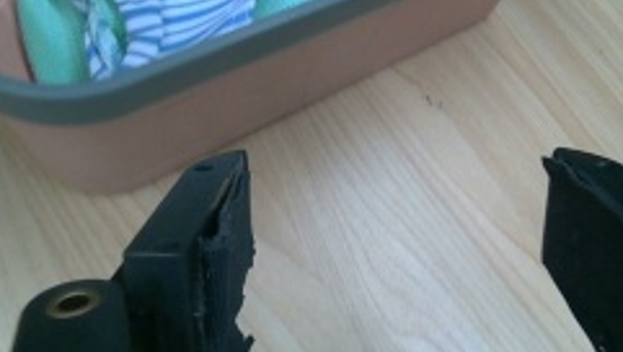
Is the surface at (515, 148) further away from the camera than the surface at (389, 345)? yes
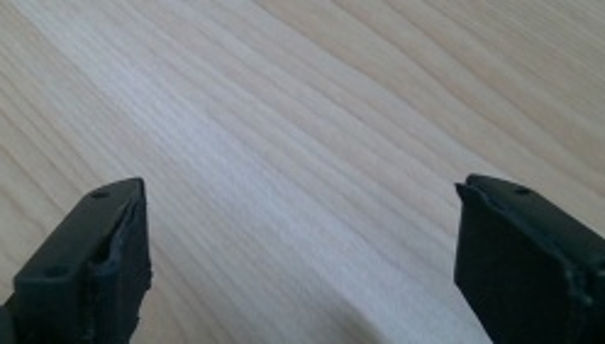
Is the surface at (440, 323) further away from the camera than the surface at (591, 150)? no
